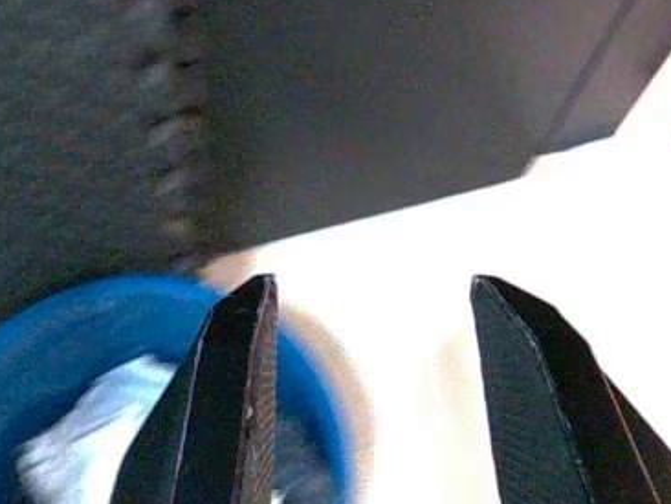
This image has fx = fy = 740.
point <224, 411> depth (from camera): 0.078 metres
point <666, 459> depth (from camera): 0.077 metres
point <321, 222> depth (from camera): 0.936 metres
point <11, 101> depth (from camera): 0.407 metres
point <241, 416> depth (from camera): 0.077 metres
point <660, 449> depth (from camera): 0.078 metres
